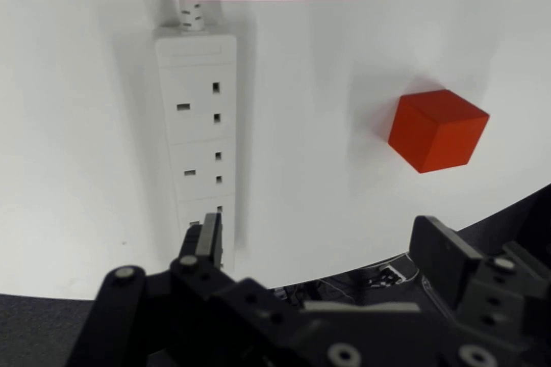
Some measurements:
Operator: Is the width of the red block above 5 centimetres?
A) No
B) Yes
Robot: B
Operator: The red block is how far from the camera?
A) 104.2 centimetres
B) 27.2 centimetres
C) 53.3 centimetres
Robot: B
